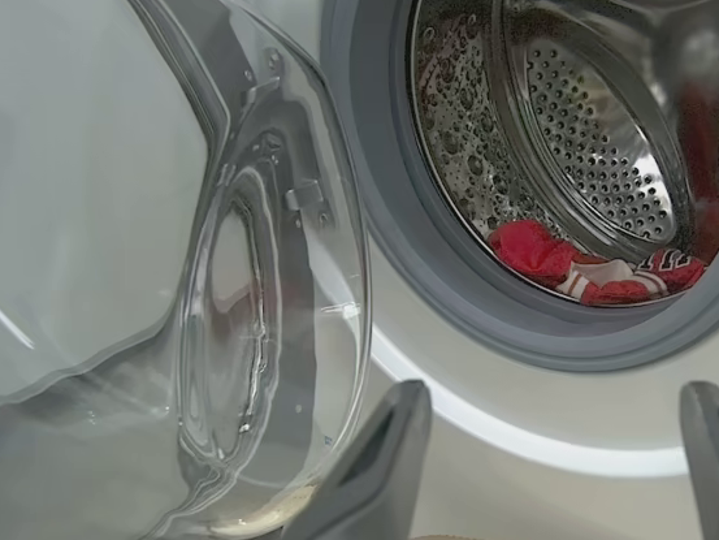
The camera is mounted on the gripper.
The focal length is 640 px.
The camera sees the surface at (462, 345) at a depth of 46 cm.
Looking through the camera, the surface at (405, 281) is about 47 cm away.
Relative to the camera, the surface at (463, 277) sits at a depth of 47 cm.
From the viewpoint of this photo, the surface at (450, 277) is 46 cm away.
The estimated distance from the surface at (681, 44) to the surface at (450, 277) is 35 cm.
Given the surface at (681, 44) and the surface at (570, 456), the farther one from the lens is the surface at (681, 44).
